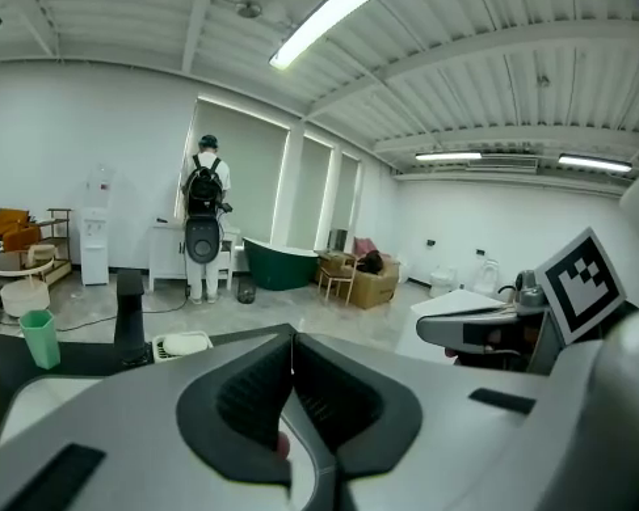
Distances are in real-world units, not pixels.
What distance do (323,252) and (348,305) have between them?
1.16 meters

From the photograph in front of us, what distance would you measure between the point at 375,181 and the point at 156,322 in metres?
5.08

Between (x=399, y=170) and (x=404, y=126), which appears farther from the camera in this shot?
(x=399, y=170)

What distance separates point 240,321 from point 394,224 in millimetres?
4993

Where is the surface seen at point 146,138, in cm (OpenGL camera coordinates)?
(-223.2, 151.5, -173.8)

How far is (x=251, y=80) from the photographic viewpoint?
2.17m

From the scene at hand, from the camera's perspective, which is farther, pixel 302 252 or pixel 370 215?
pixel 370 215

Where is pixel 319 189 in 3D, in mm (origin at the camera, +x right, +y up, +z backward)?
(17, 1341, -3887)

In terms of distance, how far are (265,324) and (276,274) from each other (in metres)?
0.96

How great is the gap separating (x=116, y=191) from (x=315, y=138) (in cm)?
346.5

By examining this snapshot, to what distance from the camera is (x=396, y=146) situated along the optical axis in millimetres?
3708

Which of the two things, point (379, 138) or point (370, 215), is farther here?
point (370, 215)

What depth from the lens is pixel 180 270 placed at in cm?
203.6

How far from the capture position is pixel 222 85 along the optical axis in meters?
2.00

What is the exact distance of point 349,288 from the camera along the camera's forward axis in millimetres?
2862

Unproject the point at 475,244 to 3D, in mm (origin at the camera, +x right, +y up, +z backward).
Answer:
(3633, 187, -4101)

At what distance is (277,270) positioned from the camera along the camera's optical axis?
9.229 ft

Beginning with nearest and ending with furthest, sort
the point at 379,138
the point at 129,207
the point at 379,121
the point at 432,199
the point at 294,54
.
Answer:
the point at 294,54 < the point at 129,207 < the point at 379,121 < the point at 379,138 < the point at 432,199

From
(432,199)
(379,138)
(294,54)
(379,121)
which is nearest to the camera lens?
(294,54)

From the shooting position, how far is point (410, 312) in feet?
5.19

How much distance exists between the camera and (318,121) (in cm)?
305.0

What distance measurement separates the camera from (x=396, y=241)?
5.53 m

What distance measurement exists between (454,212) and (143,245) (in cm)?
624.4
